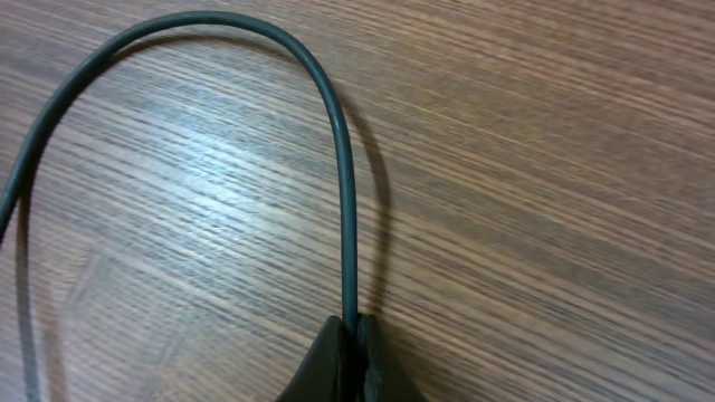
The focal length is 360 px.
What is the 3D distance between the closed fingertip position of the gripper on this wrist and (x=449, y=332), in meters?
0.026

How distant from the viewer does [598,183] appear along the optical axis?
0.339 ft

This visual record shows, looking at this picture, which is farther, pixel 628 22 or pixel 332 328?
pixel 628 22

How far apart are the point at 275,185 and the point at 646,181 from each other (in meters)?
0.108

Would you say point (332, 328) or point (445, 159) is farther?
point (445, 159)

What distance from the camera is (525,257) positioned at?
10.1 centimetres

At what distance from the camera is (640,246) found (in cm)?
9.8

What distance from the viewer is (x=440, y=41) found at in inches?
4.64

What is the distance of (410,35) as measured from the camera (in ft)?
0.392

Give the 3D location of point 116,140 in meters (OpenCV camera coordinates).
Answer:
(-0.079, -0.020, 0.120)

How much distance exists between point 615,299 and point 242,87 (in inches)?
5.00

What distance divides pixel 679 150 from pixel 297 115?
113mm

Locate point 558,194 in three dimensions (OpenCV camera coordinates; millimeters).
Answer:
(59, -1, 104)

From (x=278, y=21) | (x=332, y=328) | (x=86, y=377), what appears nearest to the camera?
(x=332, y=328)

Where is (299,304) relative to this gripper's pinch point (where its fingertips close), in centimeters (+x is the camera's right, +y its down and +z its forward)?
(-1.5, -0.5, 0.8)

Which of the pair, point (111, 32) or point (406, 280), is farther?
point (111, 32)

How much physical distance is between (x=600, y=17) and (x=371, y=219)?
98mm

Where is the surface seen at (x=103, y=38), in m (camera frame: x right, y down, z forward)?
(-0.091, -0.059, 0.130)

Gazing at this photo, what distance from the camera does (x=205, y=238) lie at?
0.110m

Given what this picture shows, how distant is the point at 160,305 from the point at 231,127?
58mm

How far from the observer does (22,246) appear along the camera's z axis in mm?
115

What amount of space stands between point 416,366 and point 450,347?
0.035 ft

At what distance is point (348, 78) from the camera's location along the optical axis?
0.118m

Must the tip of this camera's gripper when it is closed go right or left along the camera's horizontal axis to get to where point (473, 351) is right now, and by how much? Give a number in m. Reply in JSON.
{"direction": "right", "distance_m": 0.032}

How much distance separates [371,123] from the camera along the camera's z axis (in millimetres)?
114

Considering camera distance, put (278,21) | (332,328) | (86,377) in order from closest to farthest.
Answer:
1. (332,328)
2. (86,377)
3. (278,21)

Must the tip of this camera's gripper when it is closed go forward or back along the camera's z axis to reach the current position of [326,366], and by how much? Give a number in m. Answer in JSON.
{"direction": "back", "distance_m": 0.030}
